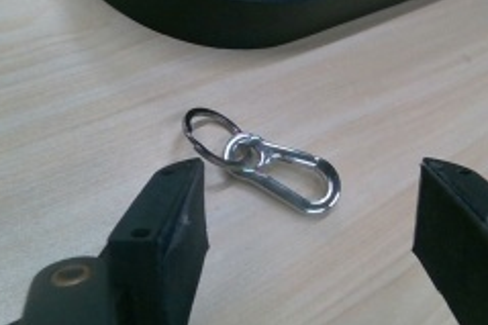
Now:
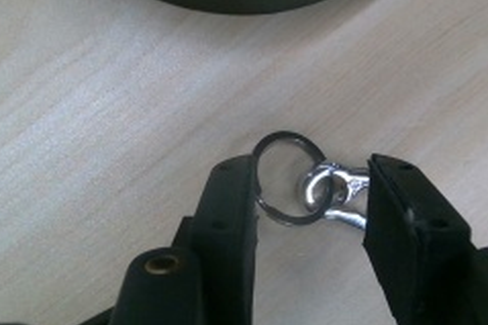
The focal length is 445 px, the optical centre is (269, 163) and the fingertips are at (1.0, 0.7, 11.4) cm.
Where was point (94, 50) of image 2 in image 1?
[84, 38]
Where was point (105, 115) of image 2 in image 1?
[80, 76]
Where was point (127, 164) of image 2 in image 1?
[86, 110]
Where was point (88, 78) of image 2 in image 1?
[73, 53]
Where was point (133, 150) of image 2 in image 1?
[94, 102]
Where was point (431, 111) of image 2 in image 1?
[334, 130]
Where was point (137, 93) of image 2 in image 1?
[108, 68]
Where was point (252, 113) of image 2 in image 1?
[192, 99]
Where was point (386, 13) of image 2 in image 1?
[298, 66]
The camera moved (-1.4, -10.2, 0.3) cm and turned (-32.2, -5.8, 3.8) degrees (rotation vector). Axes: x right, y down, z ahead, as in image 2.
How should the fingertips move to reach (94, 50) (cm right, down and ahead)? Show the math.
In image 1: (84, 38)
Lens distortion: small
Without the rotation = (84, 38) rotated by (32.2, 5.8, -3.8) degrees = (52, -292)
Parallax in y = -292 − 50 = -342 px
Pixels from centre = -292 − 163 = -455 px
Depth = (focal length × move down − pixels from centre × move ahead) / parallax = (445 × (-10.2) − (-455) × 0.3) / (-342) = (-4539 − (-136.5)) / (-342) = -4402.5 / (-342) = 12.9 cm
Right of the camera = (x − centre x) × depth / focal length = (94 − 269) × 12.9 / 445 = -5.1 cm
Down from the camera = (y − centre y) × depth / focal length = (50 − 163) × 12.9 / 445 = -3.3 cm
Offset = (right, down, depth) − fingertips = (-5.1, -3.3, 12.9) − (1.0, 0.7, 11.4) = (-6.1, -4.0, 1.5) cm
Between the fingers? no
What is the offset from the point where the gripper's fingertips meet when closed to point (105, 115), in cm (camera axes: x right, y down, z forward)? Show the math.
In image 1: (80, 76)
Lens distortion: small
Without the rotation = (80, 76) rotated by (32.2, 5.8, -3.8) degrees = (64, -225)
Parallax in y = -225 − 115 = -340 px
Pixels from centre = -225 − 163 = -388 px
Depth = (focal length × move down − pixels from centre × move ahead) / parallax = (445 × (-10.2) − (-388) × 0.3) / (-340) = (-4539 − (-116.4)) / (-340) = -4422.6 / (-340) = 13.0 cm
Right of the camera = (x − centre x) × depth / focal length = (105 − 269) × 13.0 / 445 = -4.8 cm
Down from the camera = (y − centre y) × depth / focal length = (115 − 163) × 13.0 / 445 = -1.4 cm
Offset = (right, down, depth) − fingertips = (-4.8, -1.4, 13.0) − (1.0, 0.7, 11.4) = (-5.8, -2.1, 1.6) cm
Between the fingers? no
